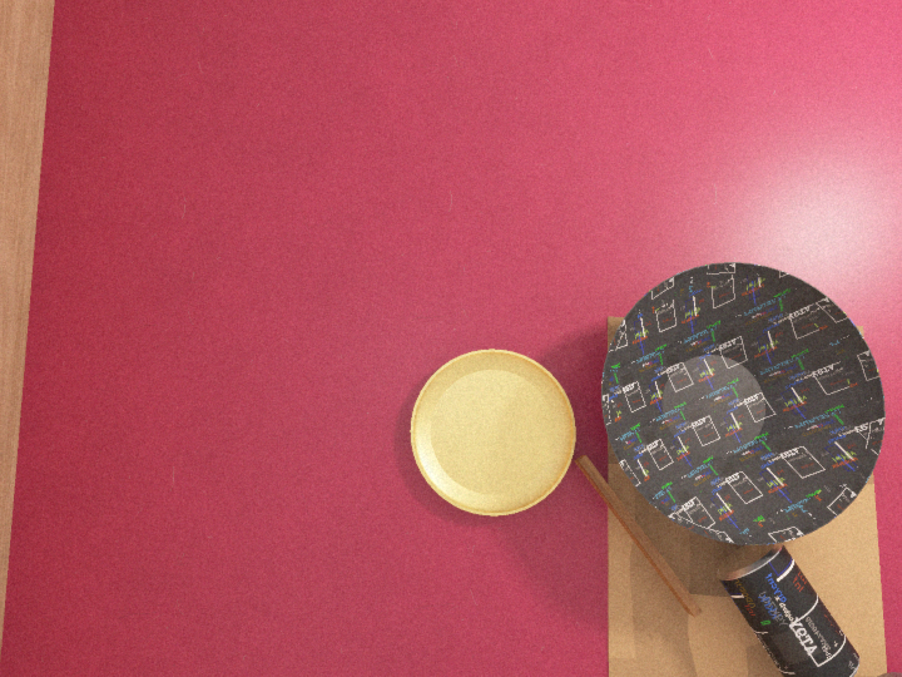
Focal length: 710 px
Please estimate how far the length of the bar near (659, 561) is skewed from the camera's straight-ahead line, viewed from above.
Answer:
36 degrees
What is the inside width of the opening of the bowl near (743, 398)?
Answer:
25 cm
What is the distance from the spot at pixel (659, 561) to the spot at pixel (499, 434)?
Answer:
19 cm
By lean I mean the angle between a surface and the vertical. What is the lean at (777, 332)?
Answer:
48 degrees
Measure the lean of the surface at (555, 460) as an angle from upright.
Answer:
68 degrees
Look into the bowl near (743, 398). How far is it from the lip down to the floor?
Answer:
7 cm
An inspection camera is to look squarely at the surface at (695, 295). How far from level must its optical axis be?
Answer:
45 degrees
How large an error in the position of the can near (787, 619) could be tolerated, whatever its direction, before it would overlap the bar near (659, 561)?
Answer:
3 cm
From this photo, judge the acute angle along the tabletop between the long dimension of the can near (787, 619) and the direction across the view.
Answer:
58 degrees
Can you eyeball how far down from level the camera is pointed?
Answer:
80 degrees
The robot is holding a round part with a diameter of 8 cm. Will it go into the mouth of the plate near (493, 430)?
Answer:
Yes
